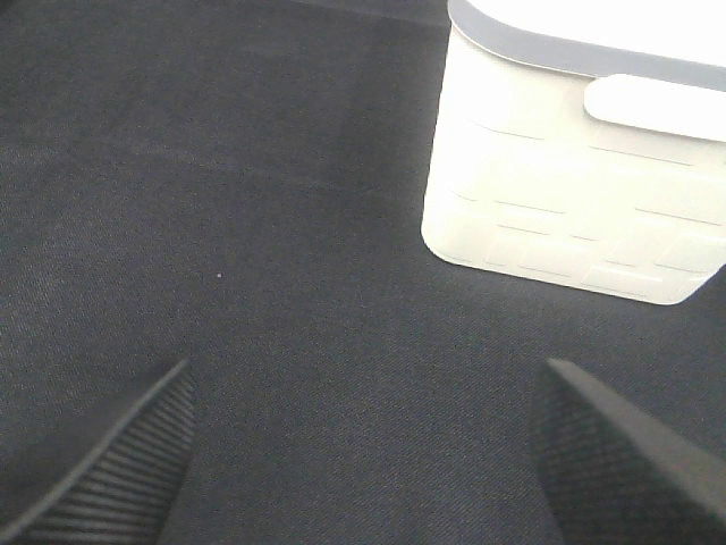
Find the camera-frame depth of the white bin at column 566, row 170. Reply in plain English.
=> Seen from the camera, the white bin at column 566, row 170 lies at a depth of 339 mm.
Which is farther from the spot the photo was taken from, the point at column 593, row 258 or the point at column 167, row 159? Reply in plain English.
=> As for the point at column 593, row 258 and the point at column 167, row 159, the farther away is the point at column 167, row 159.
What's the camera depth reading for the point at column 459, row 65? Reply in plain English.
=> The point at column 459, row 65 is at a depth of 315 mm.
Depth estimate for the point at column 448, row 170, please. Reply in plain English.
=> Along the camera's viewing axis, the point at column 448, row 170 is 373 mm out.
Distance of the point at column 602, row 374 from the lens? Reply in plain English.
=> The estimated depth of the point at column 602, row 374 from the camera is 402 mm.
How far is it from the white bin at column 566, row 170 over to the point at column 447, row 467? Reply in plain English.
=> Straight-line distance, the white bin at column 566, row 170 to the point at column 447, row 467: 194 mm.
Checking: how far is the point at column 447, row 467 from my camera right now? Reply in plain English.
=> The point at column 447, row 467 sits 352 mm from the camera.
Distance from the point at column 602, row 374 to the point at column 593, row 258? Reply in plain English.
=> The 3D distance between the point at column 593, row 258 and the point at column 602, row 374 comes to 82 mm.
